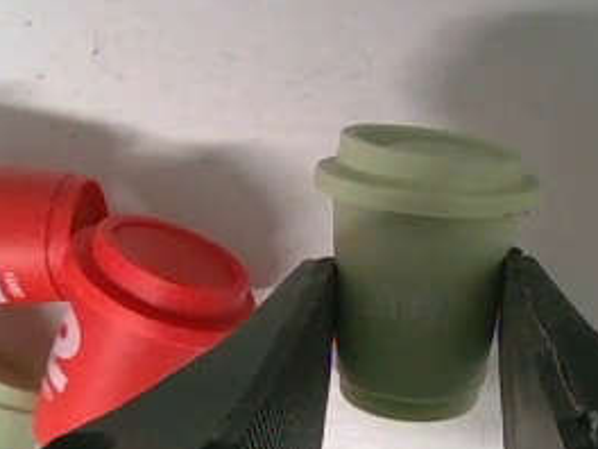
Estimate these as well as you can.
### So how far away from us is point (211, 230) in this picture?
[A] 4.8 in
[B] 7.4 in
[B] 7.4 in

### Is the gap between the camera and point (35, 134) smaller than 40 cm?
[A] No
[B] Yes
[B] Yes

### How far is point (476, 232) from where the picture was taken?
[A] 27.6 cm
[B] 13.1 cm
[B] 13.1 cm

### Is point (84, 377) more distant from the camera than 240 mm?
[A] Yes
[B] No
[B] No

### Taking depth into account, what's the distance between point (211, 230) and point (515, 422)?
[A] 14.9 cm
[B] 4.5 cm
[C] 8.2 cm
[C] 8.2 cm

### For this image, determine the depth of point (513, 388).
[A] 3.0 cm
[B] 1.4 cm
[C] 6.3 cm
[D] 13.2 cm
[D] 13.2 cm

